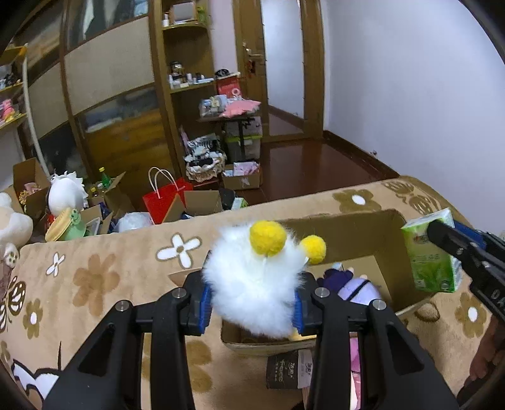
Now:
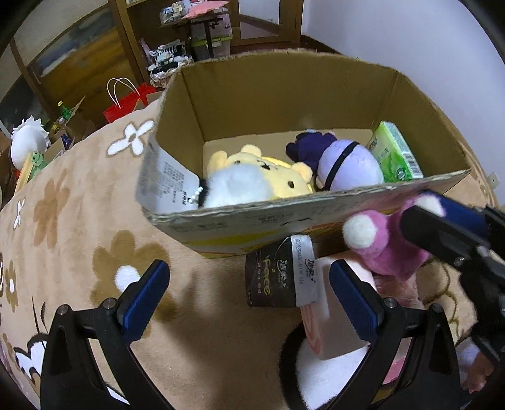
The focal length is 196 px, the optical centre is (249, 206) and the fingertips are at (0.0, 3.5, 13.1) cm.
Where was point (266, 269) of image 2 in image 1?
[281, 366]
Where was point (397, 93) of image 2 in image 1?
[395, 227]
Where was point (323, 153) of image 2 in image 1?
[341, 289]
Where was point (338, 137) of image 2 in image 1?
[354, 273]
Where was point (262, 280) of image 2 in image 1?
[278, 373]
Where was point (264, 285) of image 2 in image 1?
[279, 376]
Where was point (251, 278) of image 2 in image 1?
[271, 371]
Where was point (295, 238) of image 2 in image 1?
[301, 351]
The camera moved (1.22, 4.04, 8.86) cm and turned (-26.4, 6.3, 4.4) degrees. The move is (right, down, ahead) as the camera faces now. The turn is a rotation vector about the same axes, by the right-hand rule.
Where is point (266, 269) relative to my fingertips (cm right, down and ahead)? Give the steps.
Same point in image 1: (281, 366)
Lens distortion: too large to triangulate
Estimated depth: about 13.3 cm
Right of the camera: about 1.2 cm
Down from the camera: about 4.5 cm
From the fingertips = (right, down, depth) - fingertips = (1.2, 4.5, 13.3) - (0.0, 3.5, 13.1) = (1.2, 1.0, 0.2) cm
Between the fingers? yes
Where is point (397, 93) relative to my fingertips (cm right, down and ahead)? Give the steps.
Same point in image 1: (395, 227)
Lens distortion: too large to triangulate
Estimated depth: about 14.9 cm
Right of the camera: about 17.4 cm
Down from the camera: about -13.3 cm
From the fingertips = (right, down, depth) - fingertips = (17.4, -13.3, 14.9) - (0.0, 3.5, 13.1) = (17.4, -16.8, 1.8) cm
Between the fingers? no
